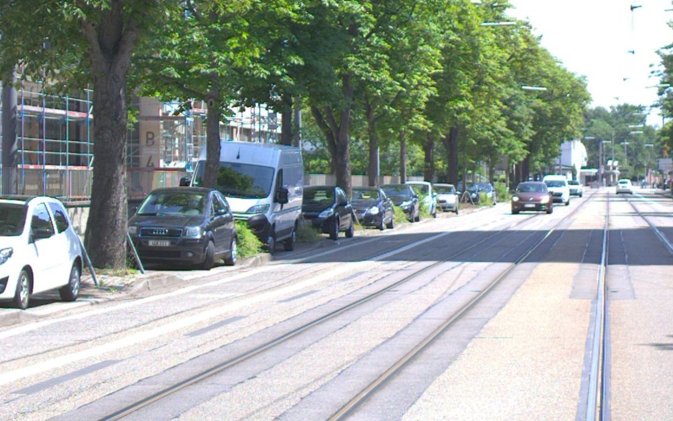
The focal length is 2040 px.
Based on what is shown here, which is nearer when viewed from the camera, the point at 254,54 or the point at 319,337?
the point at 319,337

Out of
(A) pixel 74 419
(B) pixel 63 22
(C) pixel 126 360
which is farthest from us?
(B) pixel 63 22

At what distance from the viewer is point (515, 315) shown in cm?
2313

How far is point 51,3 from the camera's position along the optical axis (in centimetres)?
3044

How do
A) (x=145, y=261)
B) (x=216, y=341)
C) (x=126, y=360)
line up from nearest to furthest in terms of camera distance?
(x=126, y=360)
(x=216, y=341)
(x=145, y=261)

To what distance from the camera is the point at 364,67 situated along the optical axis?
58.9 m

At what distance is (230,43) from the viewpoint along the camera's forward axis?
41.9 meters

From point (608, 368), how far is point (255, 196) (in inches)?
1099

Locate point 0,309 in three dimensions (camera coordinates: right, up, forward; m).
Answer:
(-4.08, -1.20, 24.71)

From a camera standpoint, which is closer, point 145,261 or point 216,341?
point 216,341

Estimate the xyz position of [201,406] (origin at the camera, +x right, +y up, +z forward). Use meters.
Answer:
(-0.92, -1.32, 13.86)

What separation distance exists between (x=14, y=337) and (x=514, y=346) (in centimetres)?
573

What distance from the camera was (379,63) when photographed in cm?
5904

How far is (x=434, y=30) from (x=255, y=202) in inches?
1167

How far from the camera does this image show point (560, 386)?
1520 centimetres

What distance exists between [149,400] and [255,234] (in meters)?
27.6

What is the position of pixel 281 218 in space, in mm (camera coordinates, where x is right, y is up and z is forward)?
(-1205, -174, 44384)

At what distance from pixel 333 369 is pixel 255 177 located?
2993cm

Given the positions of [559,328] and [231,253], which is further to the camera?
[231,253]

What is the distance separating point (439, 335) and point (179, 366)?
411cm

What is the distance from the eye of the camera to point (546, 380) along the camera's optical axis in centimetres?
1573

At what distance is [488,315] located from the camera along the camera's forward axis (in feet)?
76.3

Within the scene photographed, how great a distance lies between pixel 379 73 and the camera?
58960 millimetres
